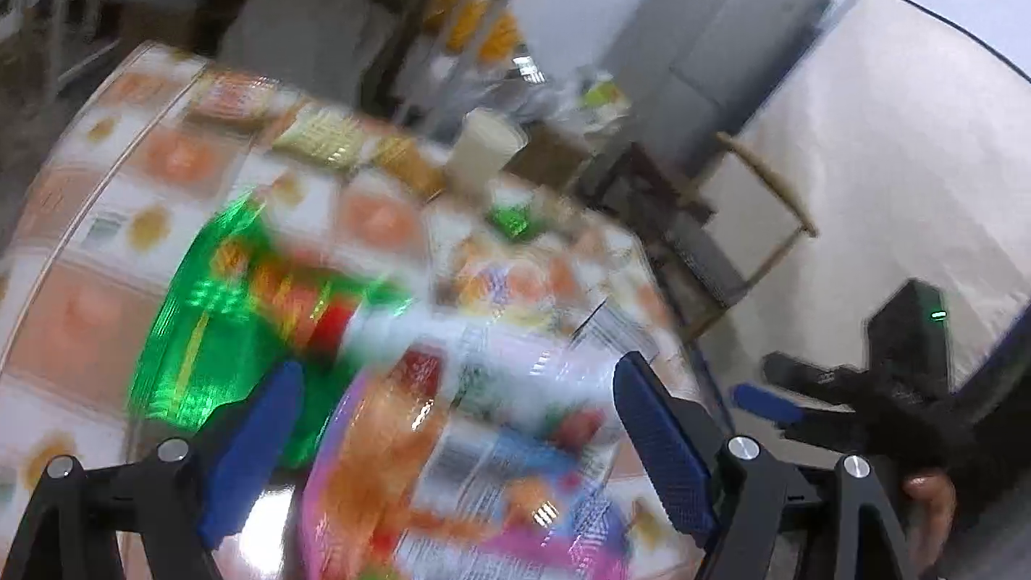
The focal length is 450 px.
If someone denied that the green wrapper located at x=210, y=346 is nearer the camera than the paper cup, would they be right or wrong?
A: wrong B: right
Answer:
A
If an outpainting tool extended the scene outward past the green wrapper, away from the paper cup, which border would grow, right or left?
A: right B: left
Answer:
B
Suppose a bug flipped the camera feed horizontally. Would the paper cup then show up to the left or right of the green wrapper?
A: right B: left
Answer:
B
